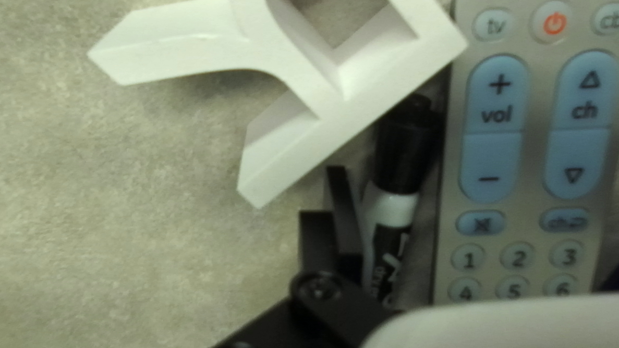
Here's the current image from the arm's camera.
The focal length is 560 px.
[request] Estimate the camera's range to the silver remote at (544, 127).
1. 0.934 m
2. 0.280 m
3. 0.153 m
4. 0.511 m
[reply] 3.
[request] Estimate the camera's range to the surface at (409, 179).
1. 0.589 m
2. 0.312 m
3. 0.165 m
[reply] 3.
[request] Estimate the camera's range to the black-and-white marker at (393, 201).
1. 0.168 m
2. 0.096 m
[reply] 1.
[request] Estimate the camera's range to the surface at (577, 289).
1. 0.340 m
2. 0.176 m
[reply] 2.
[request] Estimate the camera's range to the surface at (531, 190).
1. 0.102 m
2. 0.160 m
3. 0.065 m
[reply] 2.
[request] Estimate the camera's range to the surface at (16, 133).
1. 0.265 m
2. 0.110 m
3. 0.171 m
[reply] 3.
